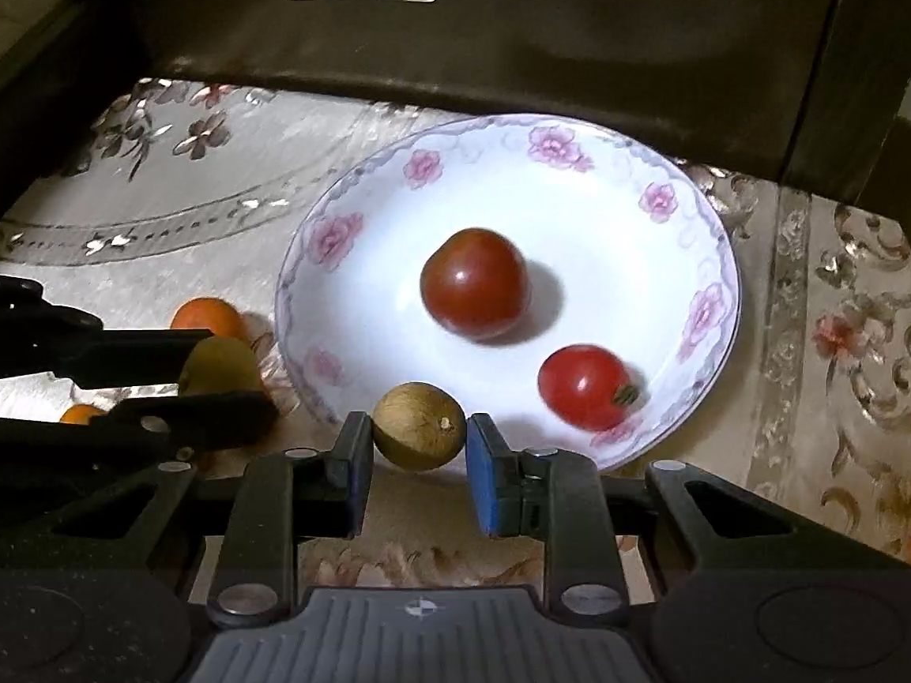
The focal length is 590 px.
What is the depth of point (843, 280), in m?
0.223
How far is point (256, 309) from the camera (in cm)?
27.4
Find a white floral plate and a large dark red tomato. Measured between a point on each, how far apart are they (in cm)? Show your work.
White floral plate: pixel (624, 247), depth ≈ 24.6 cm
Large dark red tomato: pixel (475, 287), depth ≈ 21.2 cm
Difference across the image ≈ 7.1 cm
Depth difference = 24.6 - 21.2 = 3.4 cm
Distance = sqrt(difference across the image^2 + depth difference^2) = sqrt(7.1^2 + 3.4^2) = 7.9 cm
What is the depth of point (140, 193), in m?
0.342
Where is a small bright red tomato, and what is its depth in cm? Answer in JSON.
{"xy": [589, 390], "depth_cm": 18.4}
